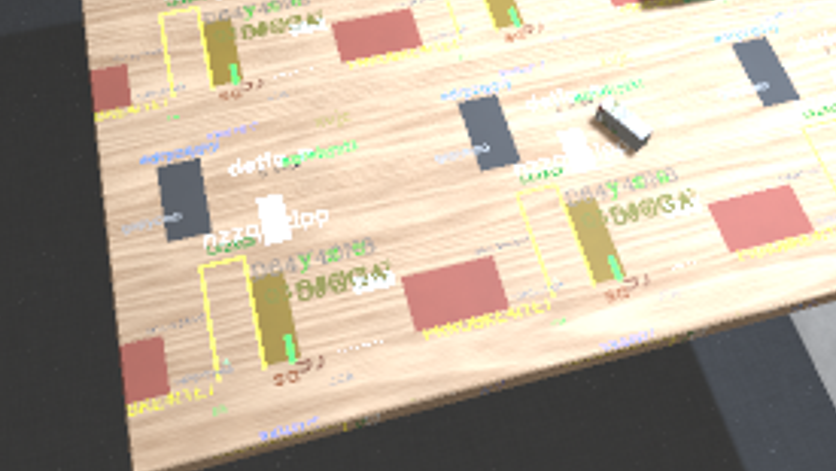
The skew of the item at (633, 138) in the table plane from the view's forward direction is 44°.
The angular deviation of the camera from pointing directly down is 26°.
